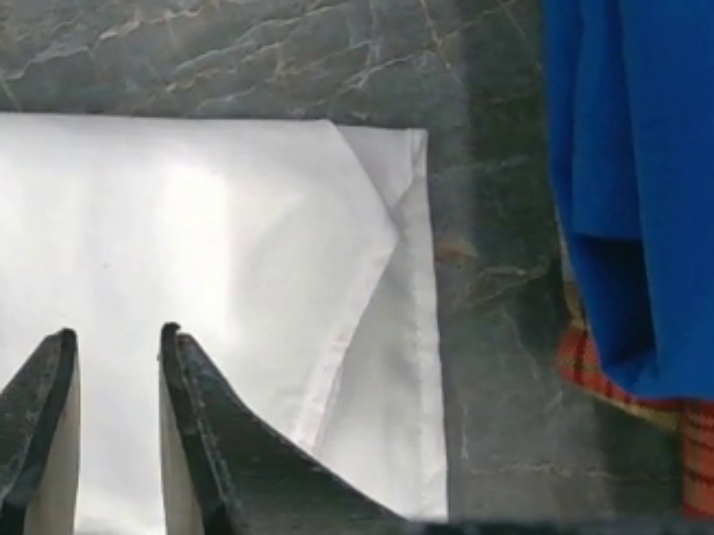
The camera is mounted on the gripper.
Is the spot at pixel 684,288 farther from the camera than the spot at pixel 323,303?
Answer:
no
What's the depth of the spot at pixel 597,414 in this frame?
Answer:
approximately 293 millimeters
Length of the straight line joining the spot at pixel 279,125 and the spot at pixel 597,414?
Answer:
approximately 123 millimeters
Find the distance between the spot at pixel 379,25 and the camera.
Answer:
approximately 281 millimeters
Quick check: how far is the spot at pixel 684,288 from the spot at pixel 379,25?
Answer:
approximately 119 millimeters
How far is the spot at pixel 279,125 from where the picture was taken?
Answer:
approximately 260 millimeters
